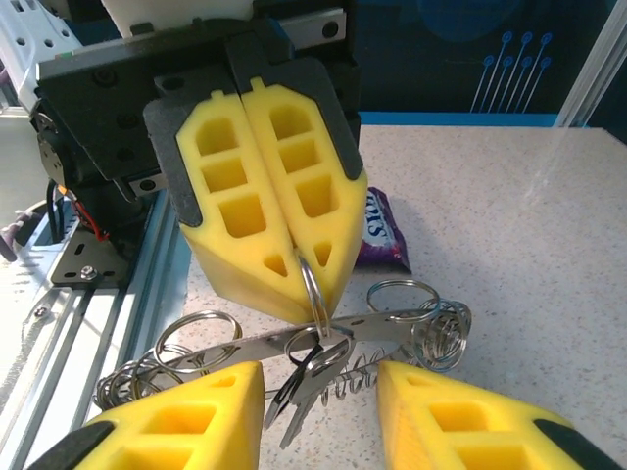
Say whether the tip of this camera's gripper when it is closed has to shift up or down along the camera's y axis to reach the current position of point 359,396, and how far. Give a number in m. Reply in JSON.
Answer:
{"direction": "down", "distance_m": 0.090}

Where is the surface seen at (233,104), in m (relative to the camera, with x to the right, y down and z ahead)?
(-0.022, -0.037, 0.105)

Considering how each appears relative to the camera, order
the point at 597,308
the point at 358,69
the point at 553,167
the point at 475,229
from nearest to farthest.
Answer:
the point at 358,69 < the point at 597,308 < the point at 475,229 < the point at 553,167

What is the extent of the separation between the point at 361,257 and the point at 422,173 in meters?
0.221

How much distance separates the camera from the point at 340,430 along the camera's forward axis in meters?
0.283

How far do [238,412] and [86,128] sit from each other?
0.099 meters

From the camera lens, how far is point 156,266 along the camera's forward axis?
39.9cm

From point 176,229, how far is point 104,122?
0.342 m

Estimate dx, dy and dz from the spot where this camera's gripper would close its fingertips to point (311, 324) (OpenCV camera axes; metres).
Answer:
(-0.002, -0.013, 0.005)

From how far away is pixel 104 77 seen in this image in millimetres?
109

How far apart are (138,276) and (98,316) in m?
0.054

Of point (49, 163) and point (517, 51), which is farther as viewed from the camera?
point (517, 51)

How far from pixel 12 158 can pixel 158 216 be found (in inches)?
10.16

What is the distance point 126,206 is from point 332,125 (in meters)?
0.349

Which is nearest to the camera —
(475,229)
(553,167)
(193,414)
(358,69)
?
(193,414)

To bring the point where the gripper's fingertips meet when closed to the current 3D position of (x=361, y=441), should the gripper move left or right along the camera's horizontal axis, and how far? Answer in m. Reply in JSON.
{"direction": "right", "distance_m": 0.032}

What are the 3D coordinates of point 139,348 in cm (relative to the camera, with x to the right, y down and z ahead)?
(-15.0, 9.4, 32.7)

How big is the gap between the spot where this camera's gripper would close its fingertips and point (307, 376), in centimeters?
1.0

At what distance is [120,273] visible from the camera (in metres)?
0.367

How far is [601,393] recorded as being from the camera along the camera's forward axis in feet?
1.040

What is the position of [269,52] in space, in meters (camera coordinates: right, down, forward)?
(-0.013, -0.055, 0.113)

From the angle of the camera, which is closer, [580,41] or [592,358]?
[592,358]

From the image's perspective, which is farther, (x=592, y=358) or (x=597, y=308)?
(x=597, y=308)

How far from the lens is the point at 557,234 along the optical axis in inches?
18.39

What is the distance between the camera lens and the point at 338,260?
97 millimetres

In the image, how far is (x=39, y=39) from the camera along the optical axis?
0.992 ft

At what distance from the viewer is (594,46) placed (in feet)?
2.181
